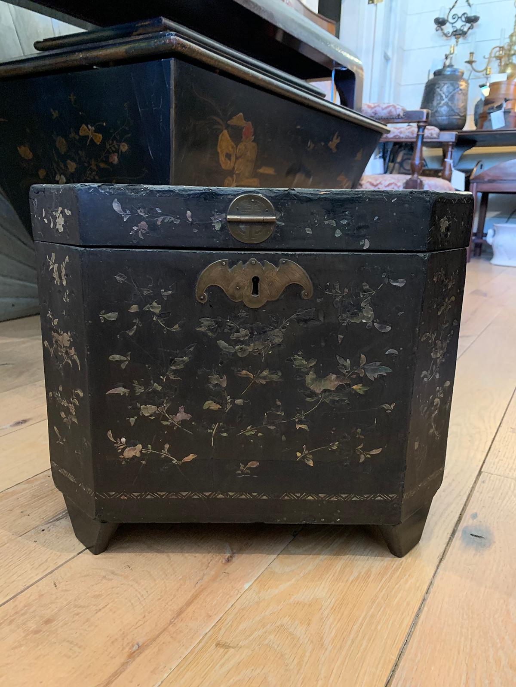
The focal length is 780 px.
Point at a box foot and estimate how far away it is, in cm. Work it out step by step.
Pixel: (405, 532)
Edge pixels: (388, 549), (431, 502)
Size in pixels = sqrt((431 - 388)^2 + (549 - 502)^2) = 64 px
Physical size ≈ 6.4 cm
Distance = focal length * physical size / size in pixels = 780 * 6.4 / 64 = 78.0 cm
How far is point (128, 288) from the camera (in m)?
0.710
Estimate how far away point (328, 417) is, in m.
0.742
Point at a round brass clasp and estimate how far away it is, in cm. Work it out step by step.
Pixel: (251, 218)
Edge pixels: (250, 242), (252, 193)
Size in pixels = sqrt((252 - 250)^2 + (242 - 193)^2) = 49 px
Physical size ≈ 4.4 cm
Distance = focal length * physical size / size in pixels = 780 * 4.4 / 49 = 70.0 cm
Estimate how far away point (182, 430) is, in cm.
74.3
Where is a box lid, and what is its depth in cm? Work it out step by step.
Pixel: (250, 218)
Edge pixels: (34, 214), (471, 221)
Size in pixels = sqrt((471 - 34)^2 + (221 - 214)^2) = 437 px
Physical size ≈ 39.4 cm
Distance = focal length * physical size / size in pixels = 780 * 39.4 / 437 = 70.3 cm
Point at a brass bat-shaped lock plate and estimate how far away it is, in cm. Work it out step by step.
Pixel: (253, 280)
Edge pixels: (197, 283), (309, 280)
Size in pixels = sqrt((309 - 197)^2 + (283 - 280)^2) = 112 px
Physical size ≈ 10.3 cm
Distance = focal length * physical size / size in pixels = 780 * 10.3 / 112 = 71.7 cm
